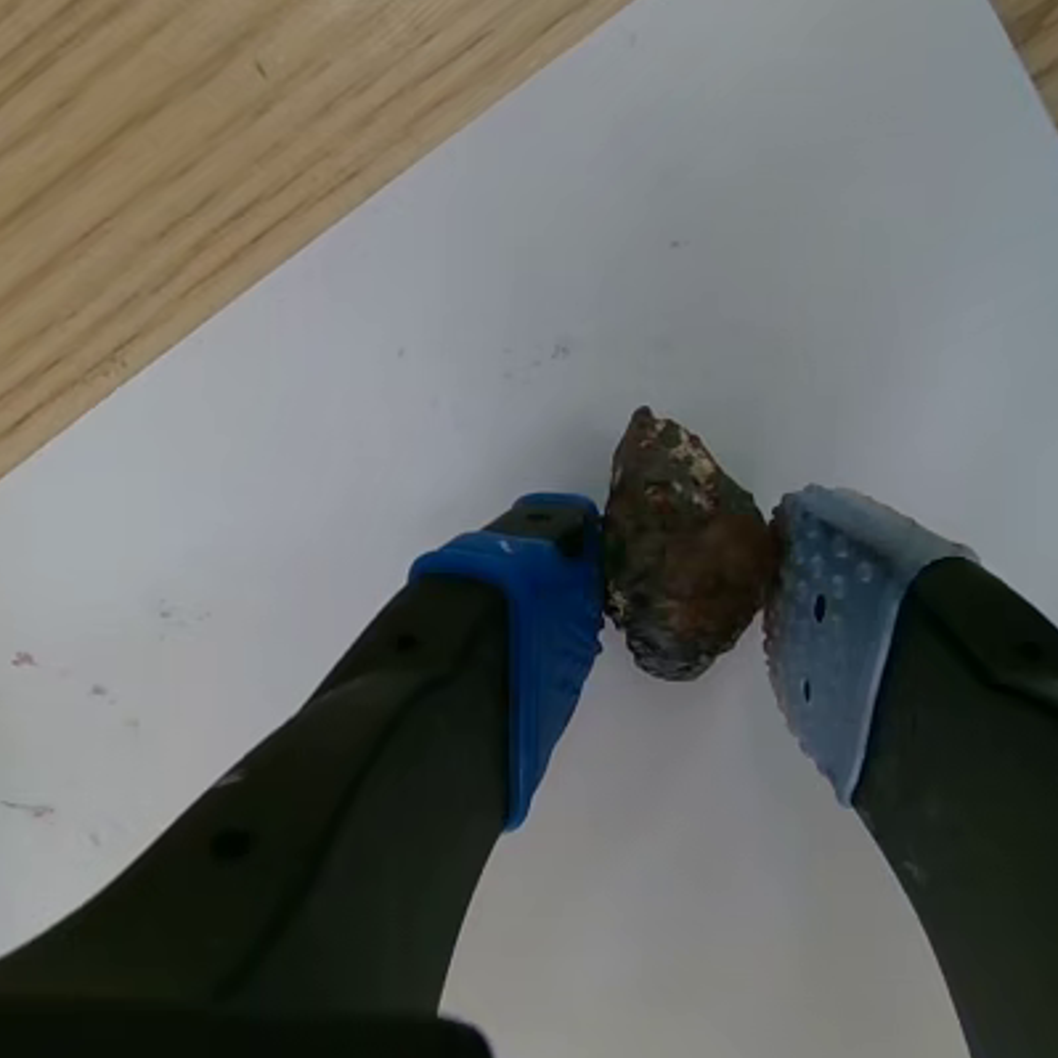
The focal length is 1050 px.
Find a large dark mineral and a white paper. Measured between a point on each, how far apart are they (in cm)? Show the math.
Large dark mineral: pixel (693, 552), depth ≈ 12.2 cm
White paper: pixel (786, 216), depth ≈ 11.4 cm
Gap across the image ≈ 3.8 cm
Depth gap = 12.2 − 11.4 = 0.8 cm
Straight-line distance = √(gap across the image² + depth gap²) = √(3.8² + 0.8²) = 3.9 cm
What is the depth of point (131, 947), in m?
0.066
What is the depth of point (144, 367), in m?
0.111
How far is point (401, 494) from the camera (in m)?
0.117
